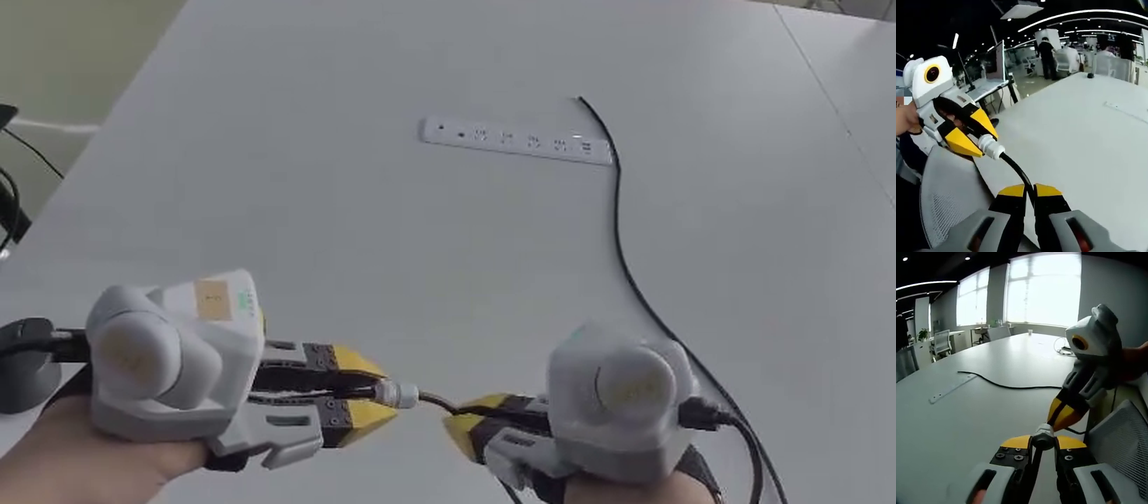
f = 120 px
### How far does the gland located at (1044,433) lie from the point of view of this shot?
0.4 feet

### what's the real distance point (1042,324) to point (1142,379)
8.2 feet

### How far off is point (1142,379) from whoever took this picture?
5.2 feet

### Checking: how far is point (1060,314) from my camera right now?
7.4 feet

### Is point (1067,296) nearer the camera than point (1042,324) is? Reply YES or NO.
YES

### What distance is point (1064,344) from the camera at?
4.4 feet

